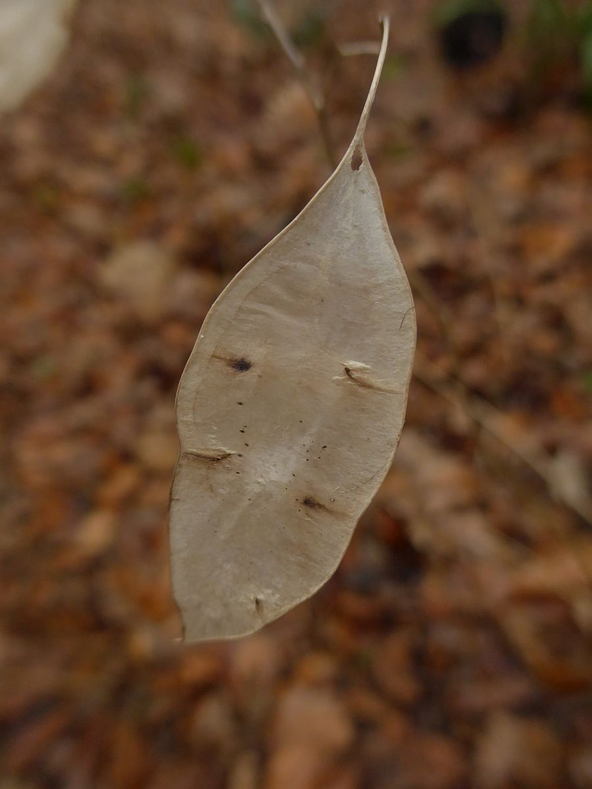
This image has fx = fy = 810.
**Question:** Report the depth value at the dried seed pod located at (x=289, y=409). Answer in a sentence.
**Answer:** The camera is separated from the dried seed pod located at (x=289, y=409) by 0.093 metres.

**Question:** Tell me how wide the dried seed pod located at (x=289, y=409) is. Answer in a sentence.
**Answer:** The breadth of the dried seed pod located at (x=289, y=409) is about 0.025 metres.

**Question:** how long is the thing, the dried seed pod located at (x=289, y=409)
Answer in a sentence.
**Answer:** The estimate for the length of the dried seed pod located at (x=289, y=409) is 0.072 metres.

